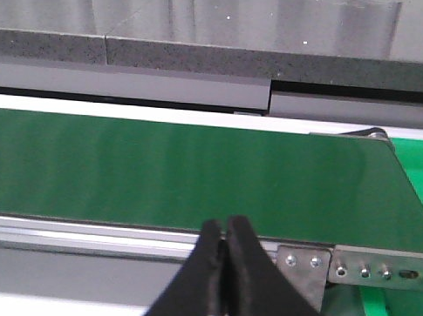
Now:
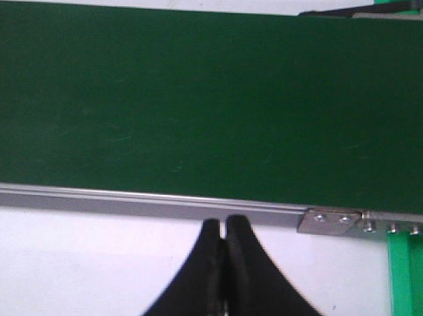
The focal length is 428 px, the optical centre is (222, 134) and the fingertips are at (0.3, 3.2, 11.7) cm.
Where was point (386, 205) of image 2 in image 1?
[353, 242]
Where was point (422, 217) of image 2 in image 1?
[389, 251]
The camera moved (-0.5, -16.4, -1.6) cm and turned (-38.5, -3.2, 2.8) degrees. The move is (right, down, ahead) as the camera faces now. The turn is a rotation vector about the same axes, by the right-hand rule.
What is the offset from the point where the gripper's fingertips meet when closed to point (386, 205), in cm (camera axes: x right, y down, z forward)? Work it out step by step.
Match in image 1: (353, 242)
Lens distortion: small
Without the rotation = (353, 242) rotated by (38.5, 3.2, -2.8) degrees = (389, -69)
Disparity in y = -69 - 205 = -274 px
Pixels from centre = -69 - 134 = -203 px
Depth = (focal length * move down - pixels from centre * move ahead) / disparity = (428 * (-16.4) - (-203) * (-1.6)) / (-274) = (-7019.2 - 324.8) / (-274) = -7344 / (-274) = 26.8 cm
Right of the camera = (x - centre x) * depth / focal length = (386 - 222) * 26.8 / 428 = 10.3 cm
Down from the camera = (y - centre y) * depth / focal length = (205 - 134) * 26.8 / 428 = 4.4 cm
Offset = (right, down, depth) - fingertips = (10.3, 4.4, 26.8) - (0.3, 3.2, 11.7) = (10.0, 1.2, 15.1) cm
Is that point where the fingertips would close? no
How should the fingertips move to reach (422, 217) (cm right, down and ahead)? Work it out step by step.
Match in image 1: (389, 251)
Lens distortion: small
Without the rotation = (389, 251) rotated by (38.5, 3.2, -2.8) degrees = (427, -61)
Disparity in y = -61 - 217 = -278 px
Pixels from centre = -61 - 134 = -195 px
Depth = (focal length * move down - pixels from centre * move ahead) / disparity = (428 * (-16.4) - (-195) * (-1.6)) / (-278) = (-7019.2 - 312) / (-278) = -7331.2 / (-278) = 26.4 cm
Right of the camera = (x - centre x) * depth / focal length = (422 - 222) * 26.4 / 428 = 12.3 cm
Down from the camera = (y - centre y) * depth / focal length = (217 - 134) * 26.4 / 428 = 5.1 cm
Offset = (right, down, depth) - fingertips = (12.3, 5.1, 26.4) - (0.3, 3.2, 11.7) = (12.0, 1.9, 14.7) cm
Is that point where the fingertips would close? no
